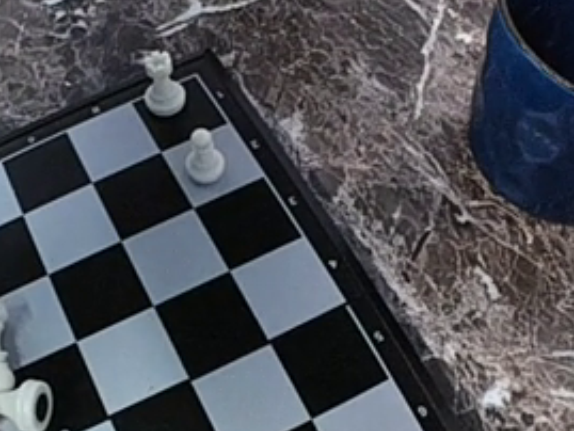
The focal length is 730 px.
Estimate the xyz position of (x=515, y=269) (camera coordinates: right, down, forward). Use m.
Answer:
(0.096, 0.021, 0.296)

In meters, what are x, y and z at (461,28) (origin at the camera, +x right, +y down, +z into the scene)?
(0.093, -0.096, 0.367)

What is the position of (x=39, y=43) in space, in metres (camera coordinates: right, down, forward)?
(-0.126, -0.092, 0.360)

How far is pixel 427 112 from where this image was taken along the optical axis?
338mm

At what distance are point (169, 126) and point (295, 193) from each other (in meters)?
0.063

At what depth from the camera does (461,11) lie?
374 mm

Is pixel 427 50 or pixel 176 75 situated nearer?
pixel 176 75

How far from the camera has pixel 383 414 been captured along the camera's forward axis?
248mm

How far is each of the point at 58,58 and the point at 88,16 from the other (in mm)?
33

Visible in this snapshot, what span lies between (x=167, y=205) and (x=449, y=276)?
117 millimetres

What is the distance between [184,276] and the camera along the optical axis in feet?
0.896

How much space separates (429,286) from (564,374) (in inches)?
2.56

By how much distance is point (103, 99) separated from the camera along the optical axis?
1.046 feet

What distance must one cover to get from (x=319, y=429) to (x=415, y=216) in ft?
0.346

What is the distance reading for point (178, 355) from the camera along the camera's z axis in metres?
0.256

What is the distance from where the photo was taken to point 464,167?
0.322 metres

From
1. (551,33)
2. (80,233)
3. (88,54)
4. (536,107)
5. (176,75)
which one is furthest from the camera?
(88,54)

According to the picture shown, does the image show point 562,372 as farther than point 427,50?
No

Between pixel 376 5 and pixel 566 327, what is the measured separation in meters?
0.189

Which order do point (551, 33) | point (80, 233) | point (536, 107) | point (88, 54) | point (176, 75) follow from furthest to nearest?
1. point (88, 54)
2. point (176, 75)
3. point (551, 33)
4. point (80, 233)
5. point (536, 107)

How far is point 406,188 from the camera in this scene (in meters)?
0.315

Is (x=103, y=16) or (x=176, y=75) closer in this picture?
(x=176, y=75)

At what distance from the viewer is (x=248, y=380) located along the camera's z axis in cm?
25.3
